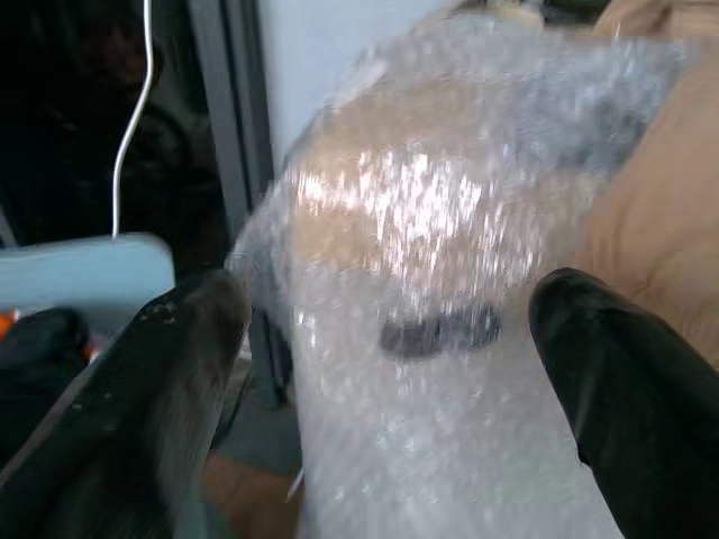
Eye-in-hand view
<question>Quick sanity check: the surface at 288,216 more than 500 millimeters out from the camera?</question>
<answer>Nope.</answer>
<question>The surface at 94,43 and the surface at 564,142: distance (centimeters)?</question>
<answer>~99.1 centimeters.</answer>
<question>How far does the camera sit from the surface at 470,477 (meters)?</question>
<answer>~0.231 meters.</answer>
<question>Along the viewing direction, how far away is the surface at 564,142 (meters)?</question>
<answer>~0.189 meters.</answer>
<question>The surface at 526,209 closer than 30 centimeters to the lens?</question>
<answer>Yep.</answer>
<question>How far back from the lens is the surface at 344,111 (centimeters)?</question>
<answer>~23.5 centimeters.</answer>
